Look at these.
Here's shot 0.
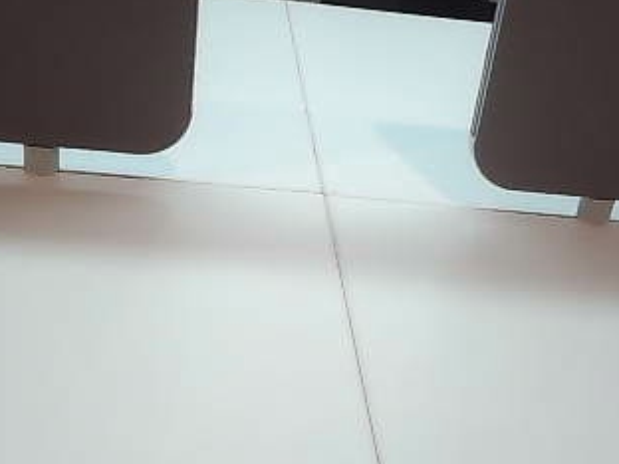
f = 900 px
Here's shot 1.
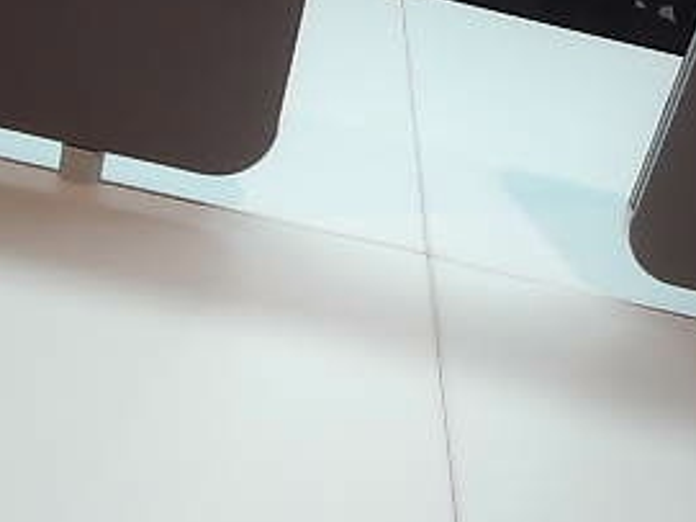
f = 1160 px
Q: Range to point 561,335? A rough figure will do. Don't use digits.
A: twenty-four inches
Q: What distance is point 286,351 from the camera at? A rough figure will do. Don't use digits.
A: twenty-one inches
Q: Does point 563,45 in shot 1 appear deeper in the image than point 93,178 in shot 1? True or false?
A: true
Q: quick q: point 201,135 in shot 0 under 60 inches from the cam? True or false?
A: true
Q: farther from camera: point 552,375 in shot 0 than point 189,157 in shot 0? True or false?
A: false
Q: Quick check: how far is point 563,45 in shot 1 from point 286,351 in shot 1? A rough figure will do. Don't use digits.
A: thirty-one inches
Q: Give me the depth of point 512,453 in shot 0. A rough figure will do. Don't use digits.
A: sixteen inches
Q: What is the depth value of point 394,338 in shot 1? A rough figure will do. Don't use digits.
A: twenty-two inches
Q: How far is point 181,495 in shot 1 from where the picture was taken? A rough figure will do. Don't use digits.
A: sixteen inches
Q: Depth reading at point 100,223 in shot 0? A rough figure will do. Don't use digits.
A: twenty-two inches
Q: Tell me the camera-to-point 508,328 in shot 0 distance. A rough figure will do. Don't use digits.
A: twenty inches
